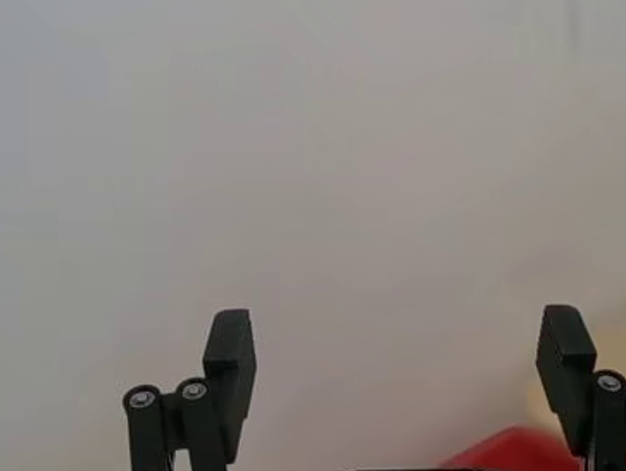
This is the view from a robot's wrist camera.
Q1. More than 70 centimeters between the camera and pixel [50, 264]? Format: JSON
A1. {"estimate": false}

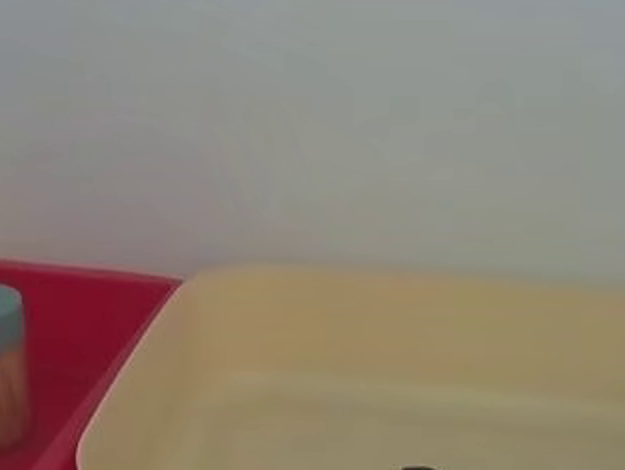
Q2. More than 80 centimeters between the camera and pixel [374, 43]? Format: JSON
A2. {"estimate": false}

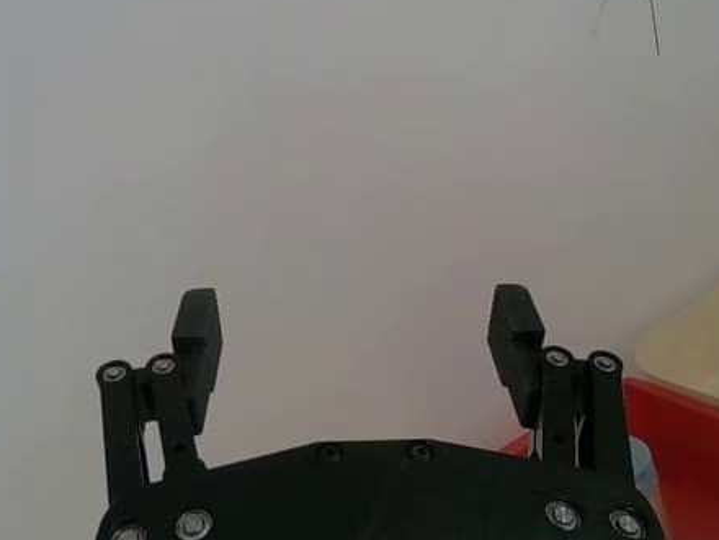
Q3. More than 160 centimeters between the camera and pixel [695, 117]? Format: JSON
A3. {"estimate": false}

